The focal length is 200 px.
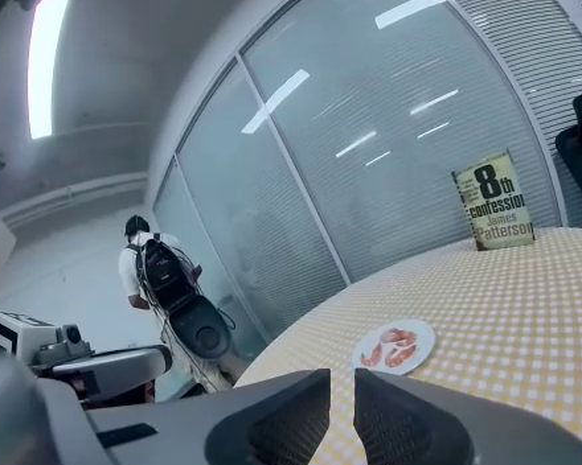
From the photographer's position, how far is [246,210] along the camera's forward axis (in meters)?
1.417

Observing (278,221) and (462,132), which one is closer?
(462,132)

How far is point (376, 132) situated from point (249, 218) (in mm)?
951

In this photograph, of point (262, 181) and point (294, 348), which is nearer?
point (294, 348)

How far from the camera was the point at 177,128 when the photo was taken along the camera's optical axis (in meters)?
1.801

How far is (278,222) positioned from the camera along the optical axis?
1.260 m

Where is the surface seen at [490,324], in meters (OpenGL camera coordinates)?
(0.286, -0.125, -0.179)

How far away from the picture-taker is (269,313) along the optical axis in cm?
155.2

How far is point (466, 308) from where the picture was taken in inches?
9.73

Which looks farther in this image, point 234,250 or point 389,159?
point 234,250

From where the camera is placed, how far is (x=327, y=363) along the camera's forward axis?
0.334 m

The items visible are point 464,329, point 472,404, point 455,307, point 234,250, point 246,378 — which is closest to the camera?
point 472,404

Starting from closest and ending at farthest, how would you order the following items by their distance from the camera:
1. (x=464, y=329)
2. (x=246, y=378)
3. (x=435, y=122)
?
1. (x=464, y=329)
2. (x=246, y=378)
3. (x=435, y=122)

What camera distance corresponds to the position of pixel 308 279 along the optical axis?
1.211 metres

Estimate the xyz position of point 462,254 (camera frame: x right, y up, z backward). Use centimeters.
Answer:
(51.2, -4.6, -46.4)

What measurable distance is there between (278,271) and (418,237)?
0.912m

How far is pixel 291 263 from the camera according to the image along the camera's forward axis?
4.166ft

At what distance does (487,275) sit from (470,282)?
0.140 feet

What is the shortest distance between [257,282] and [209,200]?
2.518ft

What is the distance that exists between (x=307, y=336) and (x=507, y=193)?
0.657m

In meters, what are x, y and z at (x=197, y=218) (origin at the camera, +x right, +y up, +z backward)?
(-0.849, 0.142, -1.855)

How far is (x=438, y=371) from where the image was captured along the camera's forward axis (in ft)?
0.555

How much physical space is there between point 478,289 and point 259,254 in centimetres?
130.1
